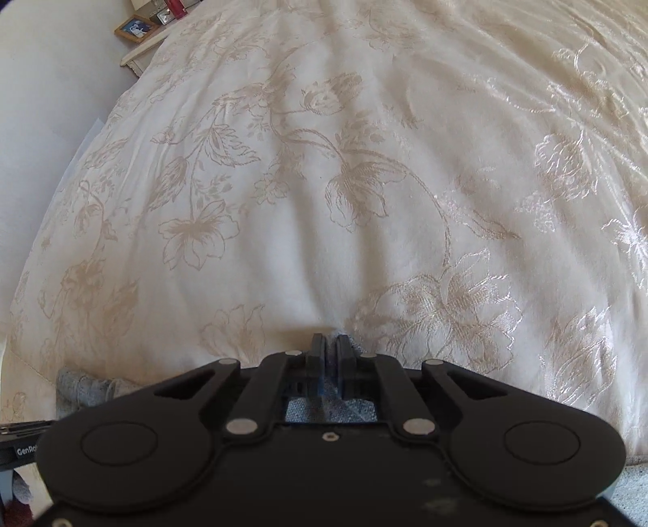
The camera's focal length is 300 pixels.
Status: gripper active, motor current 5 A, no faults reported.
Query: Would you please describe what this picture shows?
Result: A black gripper is in front of a bed with a cream cover, with a pale wall and a piece of furniture holding a framed picture in the background.
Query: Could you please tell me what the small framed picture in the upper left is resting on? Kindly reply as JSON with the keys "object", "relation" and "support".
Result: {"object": "small framed picture", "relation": "on", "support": "pale piece of furniture"}
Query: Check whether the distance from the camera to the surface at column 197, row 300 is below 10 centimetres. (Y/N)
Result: N
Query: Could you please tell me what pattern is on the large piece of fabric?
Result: It has a pattern of flowers, leaves and curling stems.
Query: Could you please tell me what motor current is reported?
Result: 5 A
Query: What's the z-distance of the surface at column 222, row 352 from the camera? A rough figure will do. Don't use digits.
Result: eighteen centimetres
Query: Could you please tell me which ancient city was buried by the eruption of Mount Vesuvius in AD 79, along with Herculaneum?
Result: Pompeii
